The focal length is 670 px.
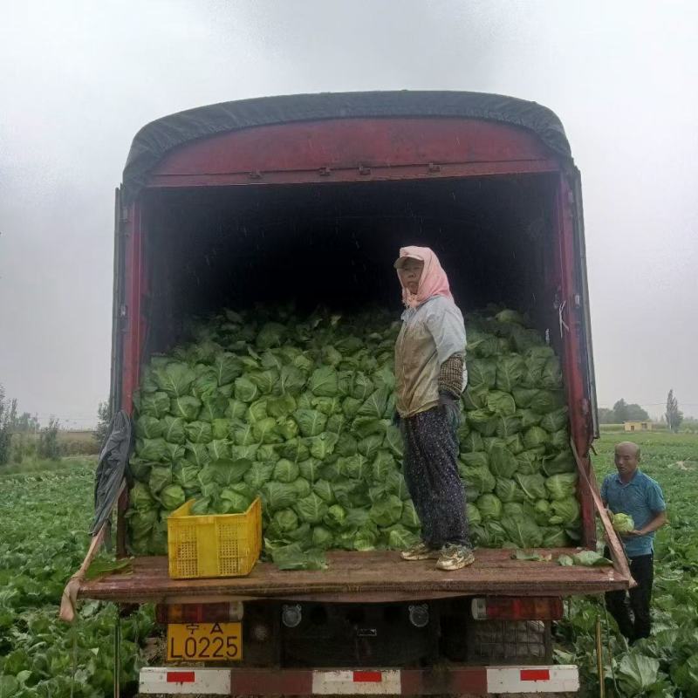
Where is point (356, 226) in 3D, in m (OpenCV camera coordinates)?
(0.06, -1.06, 5.78)

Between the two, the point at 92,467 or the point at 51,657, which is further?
the point at 92,467

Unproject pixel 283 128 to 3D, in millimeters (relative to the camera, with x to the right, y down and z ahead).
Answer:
(-364, -1217, 3684)

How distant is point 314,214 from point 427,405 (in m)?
2.48

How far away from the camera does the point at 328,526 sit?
3.72 metres

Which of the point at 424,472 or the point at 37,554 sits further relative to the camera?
the point at 37,554

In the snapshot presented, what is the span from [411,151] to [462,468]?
1814 millimetres

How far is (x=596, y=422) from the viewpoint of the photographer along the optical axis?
359cm

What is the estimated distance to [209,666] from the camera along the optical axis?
10.2 ft

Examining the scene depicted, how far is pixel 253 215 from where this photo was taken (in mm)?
5188

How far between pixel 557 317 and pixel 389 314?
6.76 feet

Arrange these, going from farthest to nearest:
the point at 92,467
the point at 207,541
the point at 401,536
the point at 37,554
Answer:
1. the point at 92,467
2. the point at 37,554
3. the point at 401,536
4. the point at 207,541

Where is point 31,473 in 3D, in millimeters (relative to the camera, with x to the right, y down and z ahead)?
(-13539, 5308, 28469)

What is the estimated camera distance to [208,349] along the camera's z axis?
181 inches

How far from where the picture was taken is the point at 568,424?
381 centimetres

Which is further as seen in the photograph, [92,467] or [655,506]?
[92,467]

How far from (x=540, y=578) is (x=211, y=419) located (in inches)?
83.7

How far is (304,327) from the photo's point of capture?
5.34m

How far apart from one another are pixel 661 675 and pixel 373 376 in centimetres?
242

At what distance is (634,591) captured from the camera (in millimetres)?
4738

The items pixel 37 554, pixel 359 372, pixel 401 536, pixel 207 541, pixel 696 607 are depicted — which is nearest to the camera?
pixel 207 541

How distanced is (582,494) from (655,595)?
330cm

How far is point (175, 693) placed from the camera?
9.82 ft
